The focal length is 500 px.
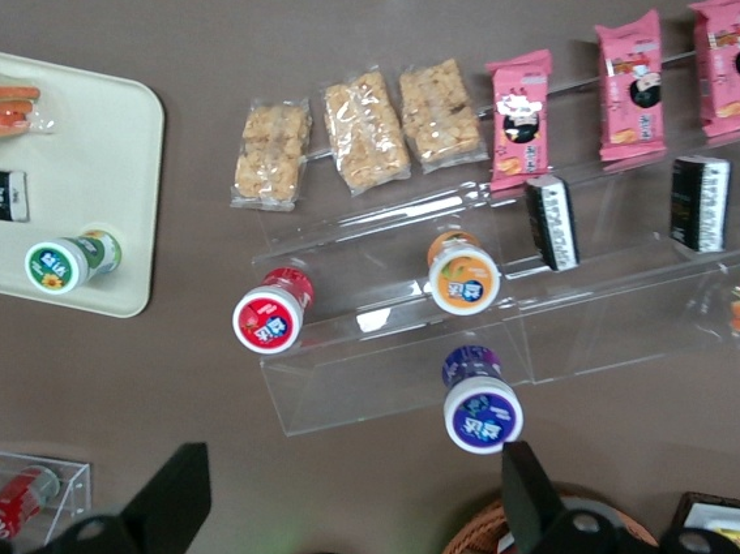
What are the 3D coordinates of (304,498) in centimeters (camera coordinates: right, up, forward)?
(-8.4, -28.8, 65.5)

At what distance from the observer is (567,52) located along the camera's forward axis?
49.0 centimetres

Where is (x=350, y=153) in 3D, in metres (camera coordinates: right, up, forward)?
(-0.019, 0.123, 0.498)

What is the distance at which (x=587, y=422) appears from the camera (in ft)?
1.96

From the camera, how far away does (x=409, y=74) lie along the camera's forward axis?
49.4 centimetres

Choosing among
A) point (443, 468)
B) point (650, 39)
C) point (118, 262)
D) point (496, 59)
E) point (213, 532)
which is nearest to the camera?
point (650, 39)

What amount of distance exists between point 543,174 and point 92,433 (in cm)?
62.3

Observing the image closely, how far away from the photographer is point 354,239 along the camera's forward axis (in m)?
0.55

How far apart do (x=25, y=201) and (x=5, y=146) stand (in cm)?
6.1

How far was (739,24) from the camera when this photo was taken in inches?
16.50

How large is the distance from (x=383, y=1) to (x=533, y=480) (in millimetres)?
496

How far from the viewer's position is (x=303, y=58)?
51.3cm

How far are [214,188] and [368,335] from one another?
0.24 metres

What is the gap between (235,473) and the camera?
0.65 meters

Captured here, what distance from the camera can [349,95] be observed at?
49.5cm

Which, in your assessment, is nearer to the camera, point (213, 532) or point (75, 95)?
point (75, 95)

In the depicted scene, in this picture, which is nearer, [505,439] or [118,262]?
[505,439]

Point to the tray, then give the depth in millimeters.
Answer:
(101, 157), 556 millimeters
